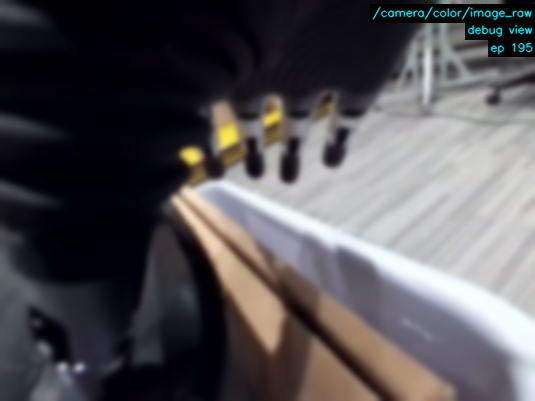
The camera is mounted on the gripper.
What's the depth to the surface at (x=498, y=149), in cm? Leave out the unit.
99.4
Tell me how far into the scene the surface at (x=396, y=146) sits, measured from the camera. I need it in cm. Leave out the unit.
125.6
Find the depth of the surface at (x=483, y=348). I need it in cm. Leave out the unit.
10.2
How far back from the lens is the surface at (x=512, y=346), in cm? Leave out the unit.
9.4
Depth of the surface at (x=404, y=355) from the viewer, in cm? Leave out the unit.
8.0
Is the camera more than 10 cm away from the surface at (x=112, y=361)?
no
